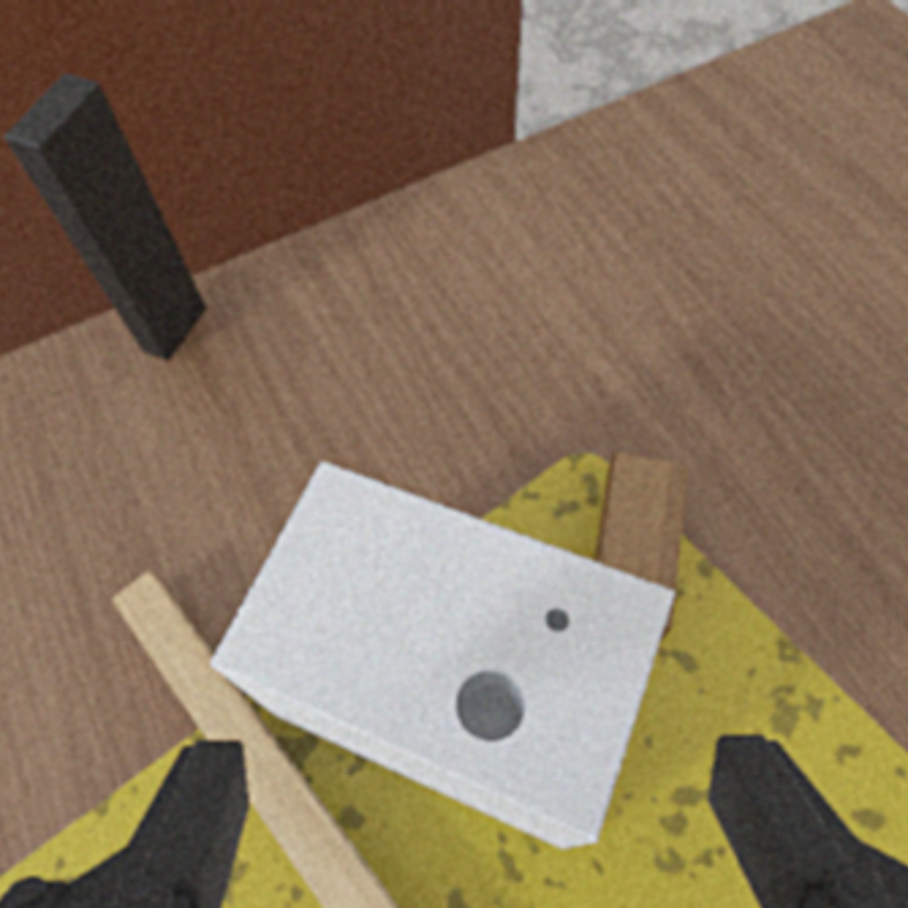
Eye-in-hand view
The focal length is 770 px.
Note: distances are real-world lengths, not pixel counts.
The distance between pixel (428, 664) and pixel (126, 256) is 16.7 centimetres.
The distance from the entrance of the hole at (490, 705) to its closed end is 1.8 centimetres.
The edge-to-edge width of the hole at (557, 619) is 0.6 centimetres.
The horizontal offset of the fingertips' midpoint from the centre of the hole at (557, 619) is 3.8 centimetres.
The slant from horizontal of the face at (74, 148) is 90 degrees.
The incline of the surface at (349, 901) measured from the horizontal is 0 degrees.
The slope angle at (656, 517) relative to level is 0 degrees.
